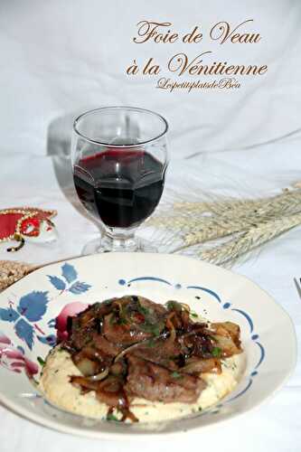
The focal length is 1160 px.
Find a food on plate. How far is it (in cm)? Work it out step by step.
Position in the image: (142, 362)
Edge pixels: (42, 371), (239, 354)
Span in the image = √((239 - 42)² + (371 - 354)²) = 198 px
Real span ≈ 15.2 cm
Depth = focal length × real span / span in the image = 1160 × 15.2 / 198 = 89.1 cm
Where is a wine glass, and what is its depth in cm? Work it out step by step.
Position in the image: (118, 172)
Edge pixels: (117, 249), (120, 107)
Span in the image = √((120 - 117)² + (249 - 107)²) = 142 px
Real span ≈ 13.1 cm
Depth = focal length × real span / span in the image = 1160 × 13.1 / 142 = 107.0 cm
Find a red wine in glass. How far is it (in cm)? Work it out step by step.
Position in the image: (119, 185)
Edge pixels: (74, 183), (163, 188)
Span in the image = √((163 - 74)² + (188 - 183)²) = 89 px
Real span ≈ 8.1 cm
Depth = focal length × real span / span in the image = 1160 × 8.1 / 89 = 105.6 cm
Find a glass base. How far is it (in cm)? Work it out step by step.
Position in the image: (117, 246)
Edge pixels: (84, 246), (155, 247)
Span in the image = √((155 - 84)² + (247 - 246)²) = 71 px
Real span ≈ 6.9 cm
Depth = focal length × real span / span in the image = 1160 × 6.9 / 71 = 112.7 cm
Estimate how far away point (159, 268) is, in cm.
99.6
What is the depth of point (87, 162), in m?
1.066
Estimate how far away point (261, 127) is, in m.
1.375
